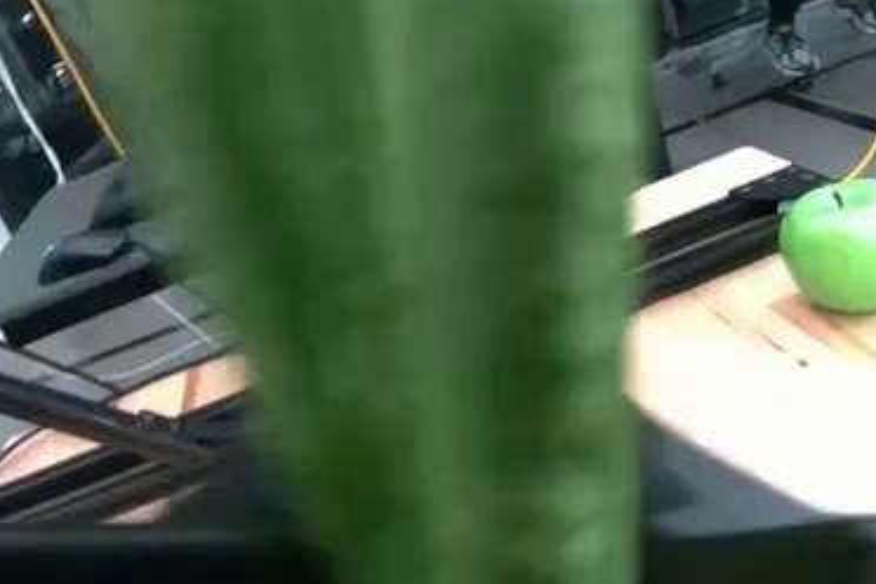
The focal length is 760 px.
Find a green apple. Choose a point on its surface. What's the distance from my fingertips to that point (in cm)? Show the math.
Where the fingertips would meet: pixel (446, 359), depth: about 10.9 cm
Green apple: pixel (858, 246), depth: about 45.1 cm
Forward = object depth - fingertip depth = 45.1 - 10.9 = 34.2 cm
Right of the fingertips: about 27.9 cm
Down from the fingertips: about -0.9 cm
Distance = sqrt(forward^2 + right^2 + down^2) = sqrt(34.2^2 + 27.9^2 + (-0.9)^2) = 44.1 cm
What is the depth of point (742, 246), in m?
0.566
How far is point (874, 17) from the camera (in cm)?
297.2
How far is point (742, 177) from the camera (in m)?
0.662
